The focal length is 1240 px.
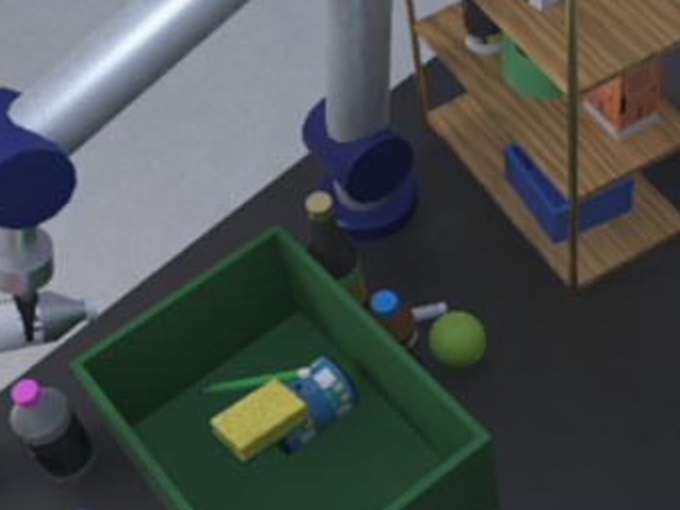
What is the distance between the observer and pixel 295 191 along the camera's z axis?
1780 millimetres

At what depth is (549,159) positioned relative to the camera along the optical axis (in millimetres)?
1497

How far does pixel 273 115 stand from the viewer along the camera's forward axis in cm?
296.2

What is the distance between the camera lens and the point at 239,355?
1.617 m

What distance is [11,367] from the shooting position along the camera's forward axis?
262.4 cm

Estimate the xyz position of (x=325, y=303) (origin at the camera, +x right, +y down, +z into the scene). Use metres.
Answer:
(-0.018, 0.059, 1.510)

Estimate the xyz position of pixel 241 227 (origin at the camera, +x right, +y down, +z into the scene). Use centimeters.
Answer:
(-14.0, -4.0, 175.4)

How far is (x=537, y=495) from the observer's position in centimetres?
143.5

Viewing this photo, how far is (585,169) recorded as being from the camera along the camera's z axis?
1479 millimetres

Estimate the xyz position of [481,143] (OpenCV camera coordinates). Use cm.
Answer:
(20.2, -16.0, 176.7)

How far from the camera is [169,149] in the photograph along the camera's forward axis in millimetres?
2945

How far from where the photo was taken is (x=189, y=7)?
129.8cm
